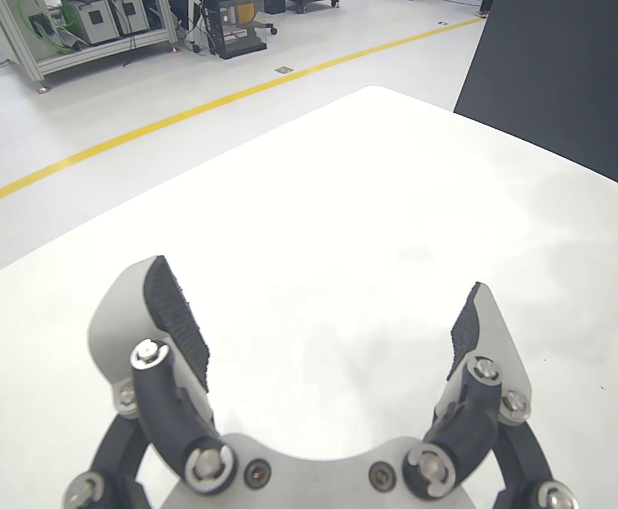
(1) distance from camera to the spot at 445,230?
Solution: 14.4 inches
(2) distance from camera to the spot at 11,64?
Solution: 103.3 inches
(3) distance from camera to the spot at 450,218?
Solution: 15.0 inches
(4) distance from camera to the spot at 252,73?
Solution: 93.4 inches
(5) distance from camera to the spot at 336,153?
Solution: 18.8 inches
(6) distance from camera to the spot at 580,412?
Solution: 8.8 inches
